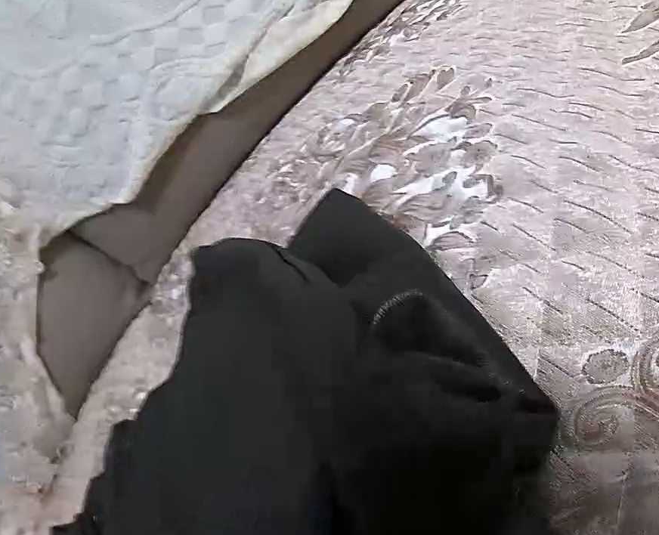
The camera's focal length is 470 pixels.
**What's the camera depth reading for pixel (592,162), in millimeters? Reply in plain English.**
The distance between the lens and pixel (592,162) is 126 mm.

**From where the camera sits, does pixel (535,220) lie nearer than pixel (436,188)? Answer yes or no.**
yes

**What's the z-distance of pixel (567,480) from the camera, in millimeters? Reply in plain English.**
Pixel (567,480) lies at roughly 88 mm from the camera.

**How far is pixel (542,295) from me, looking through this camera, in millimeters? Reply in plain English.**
The z-distance from the camera to pixel (542,295) is 118 mm.

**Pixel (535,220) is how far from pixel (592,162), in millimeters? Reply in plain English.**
The 3D distance between pixel (592,162) and pixel (535,220) comes to 27 mm.

